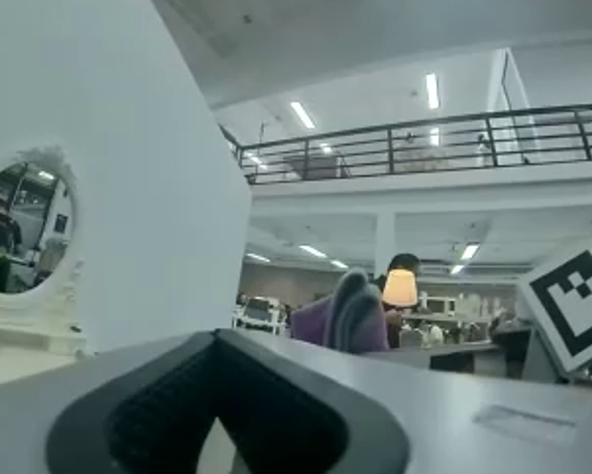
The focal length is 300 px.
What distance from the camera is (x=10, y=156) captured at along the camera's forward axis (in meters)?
0.78

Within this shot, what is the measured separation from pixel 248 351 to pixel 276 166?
4810 millimetres

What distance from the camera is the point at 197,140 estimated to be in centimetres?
191.3

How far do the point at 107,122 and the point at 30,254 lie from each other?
75.7 centimetres

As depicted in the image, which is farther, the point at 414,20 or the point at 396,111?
the point at 396,111

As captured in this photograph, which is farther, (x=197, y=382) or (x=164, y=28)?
(x=164, y=28)

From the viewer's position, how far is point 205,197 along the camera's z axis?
202.7cm

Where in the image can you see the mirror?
(18, 227)

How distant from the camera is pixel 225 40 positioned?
4.49 meters

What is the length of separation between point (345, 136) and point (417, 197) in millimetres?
1465

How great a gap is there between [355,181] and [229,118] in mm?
3038

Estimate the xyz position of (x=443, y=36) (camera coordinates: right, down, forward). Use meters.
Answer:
(2.535, -3.002, 4.118)

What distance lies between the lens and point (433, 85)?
16.076 ft

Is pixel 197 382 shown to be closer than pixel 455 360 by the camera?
Yes

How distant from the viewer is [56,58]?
0.89 meters

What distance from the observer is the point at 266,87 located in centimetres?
508.7

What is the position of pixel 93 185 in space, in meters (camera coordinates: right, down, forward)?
(-0.946, -0.226, 1.167)

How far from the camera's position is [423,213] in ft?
12.93
